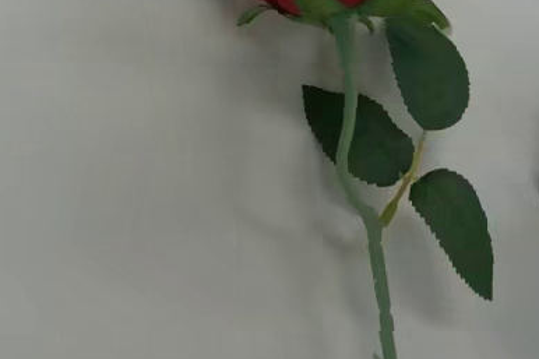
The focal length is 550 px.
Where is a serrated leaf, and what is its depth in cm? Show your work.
Position in the image: (448, 206)
Edge pixels: (427, 173), (492, 271)
Apparent size = √((492 - 427)² + (271 - 173)²) = 118 px
Real size ≈ 4.6 cm
Distance = focal length · real size / apparent size = 550 · 4.6 / 118 = 21.4 cm
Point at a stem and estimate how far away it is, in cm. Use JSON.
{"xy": [344, 30], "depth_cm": 20.4}
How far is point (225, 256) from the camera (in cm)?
22.4
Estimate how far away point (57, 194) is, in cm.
20.5
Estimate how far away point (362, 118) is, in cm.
23.5
